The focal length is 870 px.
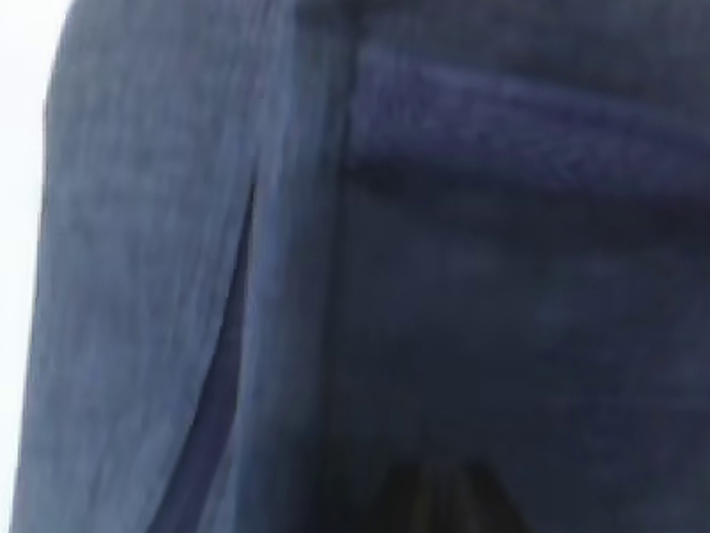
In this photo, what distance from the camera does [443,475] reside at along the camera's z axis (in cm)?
11.2

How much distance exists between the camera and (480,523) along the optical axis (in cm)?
9.6

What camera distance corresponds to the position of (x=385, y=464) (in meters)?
0.115

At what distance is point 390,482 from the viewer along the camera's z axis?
4.26 inches
